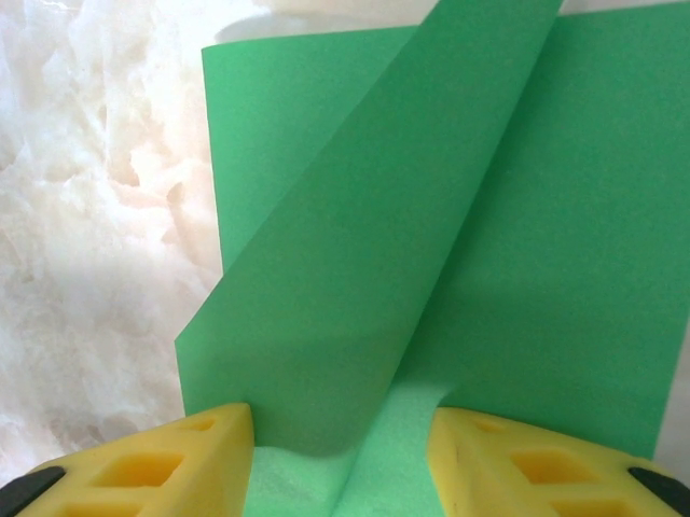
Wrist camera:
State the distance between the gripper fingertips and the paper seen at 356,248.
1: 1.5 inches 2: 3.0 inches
1
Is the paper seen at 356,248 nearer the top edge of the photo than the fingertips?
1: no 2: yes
2
